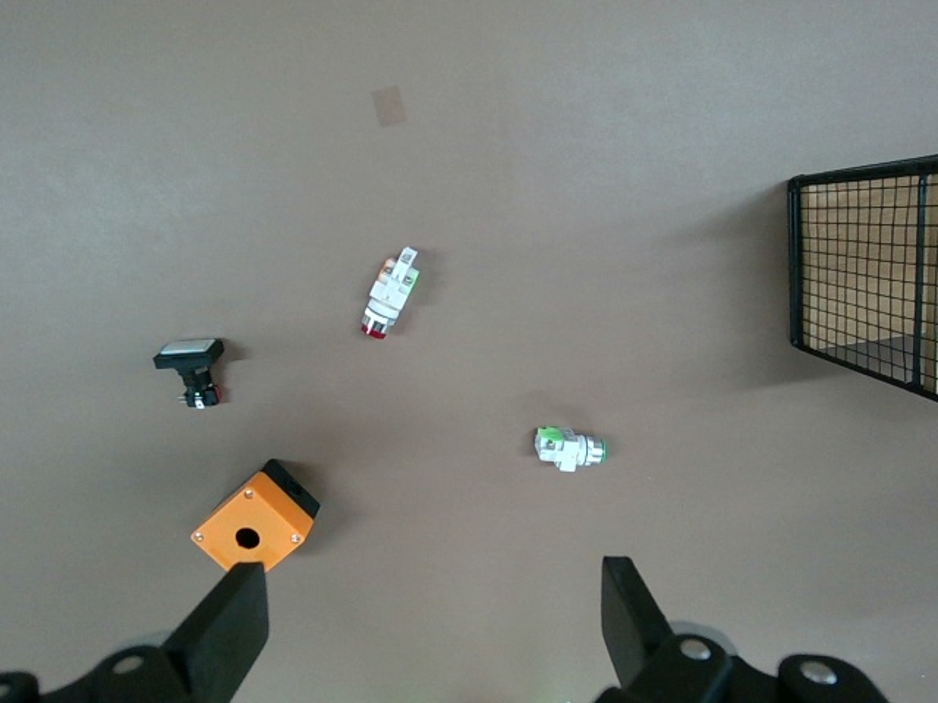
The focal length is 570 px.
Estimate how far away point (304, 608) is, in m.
0.597
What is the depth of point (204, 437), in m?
0.547
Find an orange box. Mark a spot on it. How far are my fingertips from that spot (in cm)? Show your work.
Where the fingertips would meet: pixel (438, 572), depth ≈ 16.4 cm
Orange box: pixel (266, 519), depth ≈ 50.0 cm
Forward = object depth − fingertip depth = 50.0 − 16.4 = 33.6 cm
Right of the fingertips ≈ -17.3 cm
Down from the fingertips ≈ 8.0 cm
Straight-line distance = √(forward² + right² + down²) = √(33.6² + (-17.3)² + 8.0²) = 38.6 cm
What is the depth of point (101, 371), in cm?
52.7
